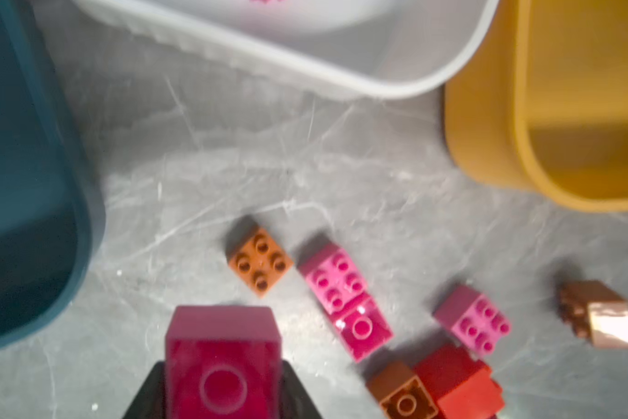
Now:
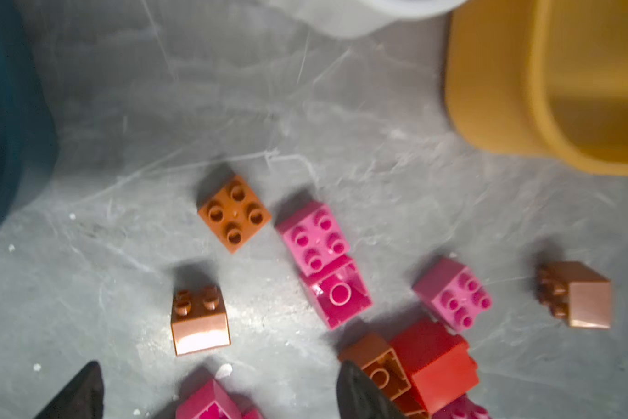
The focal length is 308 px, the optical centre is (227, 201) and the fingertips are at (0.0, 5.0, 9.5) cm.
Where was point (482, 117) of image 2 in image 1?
[480, 158]
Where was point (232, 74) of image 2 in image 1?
[249, 138]
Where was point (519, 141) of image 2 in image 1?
[515, 181]
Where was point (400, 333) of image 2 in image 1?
[424, 360]
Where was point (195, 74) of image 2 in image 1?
[217, 142]
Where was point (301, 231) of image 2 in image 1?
[322, 273]
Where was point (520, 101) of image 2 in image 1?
[510, 151]
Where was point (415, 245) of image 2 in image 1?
[431, 275]
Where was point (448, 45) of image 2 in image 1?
[444, 93]
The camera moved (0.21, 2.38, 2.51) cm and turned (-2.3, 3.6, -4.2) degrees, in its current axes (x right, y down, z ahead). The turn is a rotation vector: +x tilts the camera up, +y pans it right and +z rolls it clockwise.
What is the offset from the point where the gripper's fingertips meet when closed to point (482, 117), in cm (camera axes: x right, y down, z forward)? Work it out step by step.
Match in image 1: (480, 158)
Lens distortion: small
Corrected for the turn = (480, 158) rotated by (2.3, -3.6, 4.2) degrees = (453, 165)
Disparity in y = 165 - 117 = 48 px
Pixels from centre = 165 - 201 = -36 px
Depth = (focal length * move down - pixels from centre * move ahead) / disparity = (308 * 2.38 - (-36) * 2.51) / 48 = (733.04 - (-90.36)) / 48 = 823.4 / 48 = 17.2 cm
Right of the camera: about 14.3 cm
Down from the camera: about -4.4 cm
Offset = (right, down, depth) - fingertips = (14.3, -4.4, 17.2) - (0.0, 5.0, 9.5) = (14.3, -9.4, 7.7) cm
Between the fingers? no
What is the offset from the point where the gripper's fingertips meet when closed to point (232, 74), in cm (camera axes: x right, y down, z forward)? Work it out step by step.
Match in image 1: (249, 138)
Lens distortion: small
Corrected for the turn = (249, 138) rotated by (2.3, -3.6, 4.2) degrees = (235, 126)
Disparity in y = 126 - 74 = 52 px
Pixels from centre = 126 - 201 = -75 px
Depth = (focal length * move down - pixels from centre * move ahead) / disparity = (308 * 2.38 - (-75) * 2.51) / 52 = (733.04 - (-188.25)) / 52 = 921.29 / 52 = 17.7 cm
Right of the camera: about 0.3 cm
Down from the camera: about -6.9 cm
Offset = (right, down, depth) - fingertips = (0.3, -6.9, 17.7) - (0.0, 5.0, 9.5) = (0.3, -11.9, 8.2) cm
Between the fingers? no
